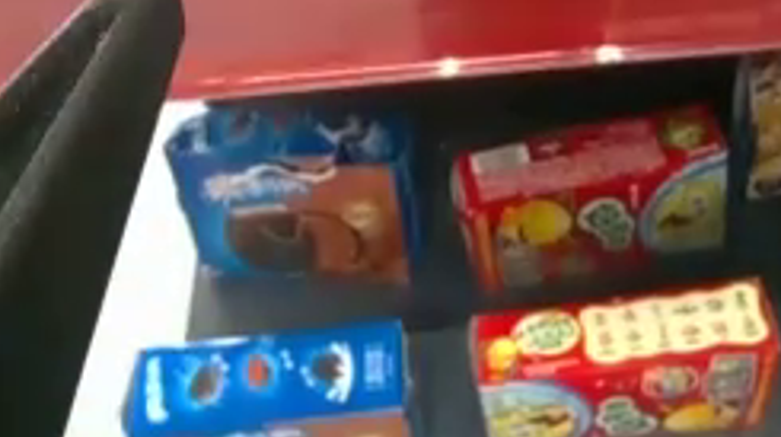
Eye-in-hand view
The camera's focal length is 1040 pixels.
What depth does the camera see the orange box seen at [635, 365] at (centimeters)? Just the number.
49.8
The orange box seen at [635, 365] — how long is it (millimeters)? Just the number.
146
